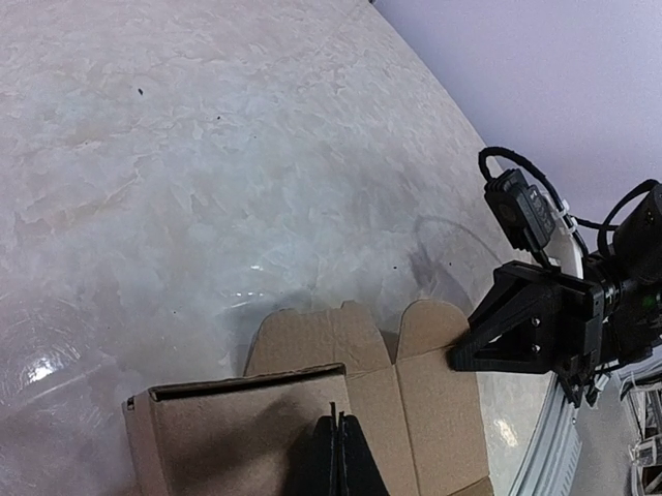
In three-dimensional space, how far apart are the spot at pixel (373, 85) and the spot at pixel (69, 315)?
41.3 centimeters
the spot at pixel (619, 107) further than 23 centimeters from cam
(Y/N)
Y
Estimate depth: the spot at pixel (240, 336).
19.8 centimeters
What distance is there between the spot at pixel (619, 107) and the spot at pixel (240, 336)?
67.3 centimeters
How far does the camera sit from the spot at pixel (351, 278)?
26.6 centimeters
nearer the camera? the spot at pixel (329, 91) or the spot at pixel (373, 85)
the spot at pixel (329, 91)
